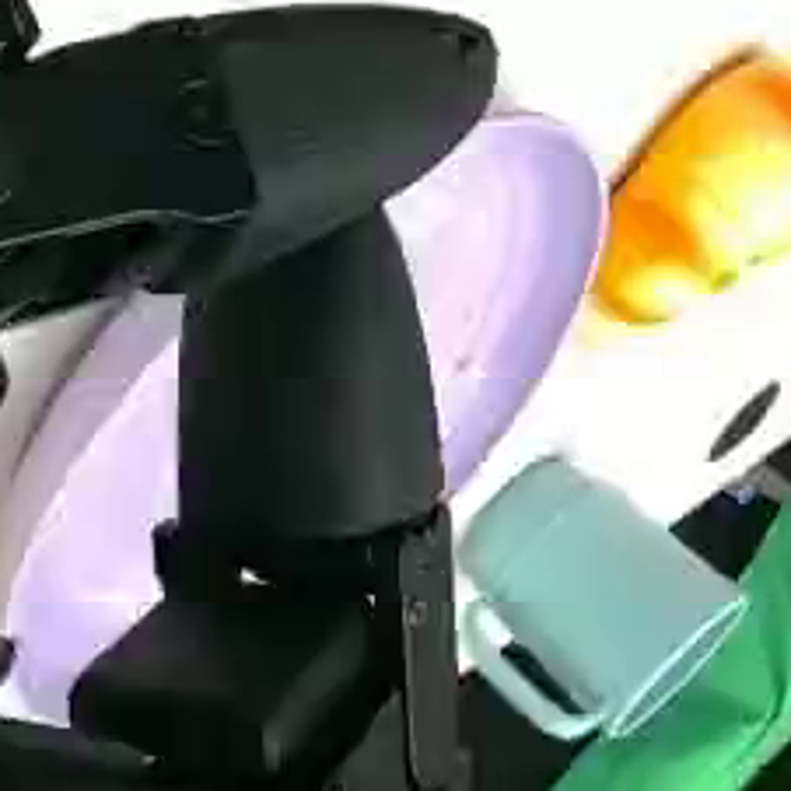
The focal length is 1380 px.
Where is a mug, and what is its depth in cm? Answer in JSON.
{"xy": [586, 579], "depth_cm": 53.4}
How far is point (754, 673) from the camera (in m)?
1.129
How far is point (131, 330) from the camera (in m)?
0.267
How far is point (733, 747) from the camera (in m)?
1.110
